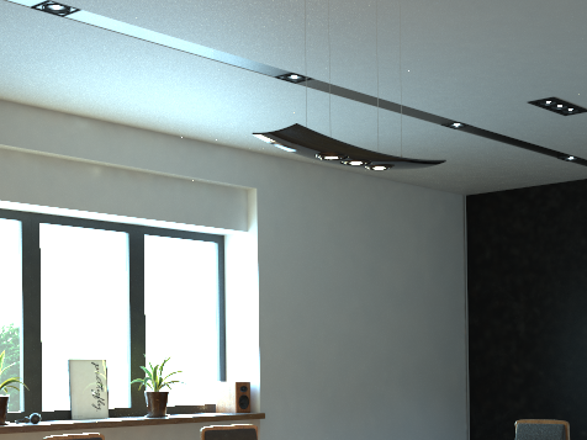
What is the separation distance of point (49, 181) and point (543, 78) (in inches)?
168

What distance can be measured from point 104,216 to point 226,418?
225cm

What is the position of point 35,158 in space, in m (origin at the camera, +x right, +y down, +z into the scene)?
(-2.19, -0.50, 9.68)

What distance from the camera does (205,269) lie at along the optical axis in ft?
37.5

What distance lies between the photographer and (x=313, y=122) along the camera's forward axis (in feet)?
33.1

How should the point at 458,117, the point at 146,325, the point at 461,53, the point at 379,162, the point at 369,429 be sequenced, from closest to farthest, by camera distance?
the point at 379,162
the point at 461,53
the point at 458,117
the point at 146,325
the point at 369,429

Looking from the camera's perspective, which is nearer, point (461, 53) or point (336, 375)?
point (461, 53)

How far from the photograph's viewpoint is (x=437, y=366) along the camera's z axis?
525 inches

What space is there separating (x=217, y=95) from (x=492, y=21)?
271cm

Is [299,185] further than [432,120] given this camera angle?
Yes

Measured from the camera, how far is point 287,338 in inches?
452

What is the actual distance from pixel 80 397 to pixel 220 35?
408cm

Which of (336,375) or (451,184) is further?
(451,184)

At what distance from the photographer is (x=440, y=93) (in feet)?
29.7

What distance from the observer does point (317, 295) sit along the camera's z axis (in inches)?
468

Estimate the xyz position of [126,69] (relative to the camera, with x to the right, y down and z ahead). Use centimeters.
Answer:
(-122, -109, 844)

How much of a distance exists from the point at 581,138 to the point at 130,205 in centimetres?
439

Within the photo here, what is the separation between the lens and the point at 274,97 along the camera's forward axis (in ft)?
30.3

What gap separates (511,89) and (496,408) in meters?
5.68

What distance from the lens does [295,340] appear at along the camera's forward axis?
37.9 feet

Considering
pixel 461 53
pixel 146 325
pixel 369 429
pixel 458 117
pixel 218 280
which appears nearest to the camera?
pixel 461 53

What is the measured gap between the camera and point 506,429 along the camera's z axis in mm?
13274

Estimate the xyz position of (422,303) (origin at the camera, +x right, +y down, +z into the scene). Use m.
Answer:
(1.57, 1.01, 13.23)
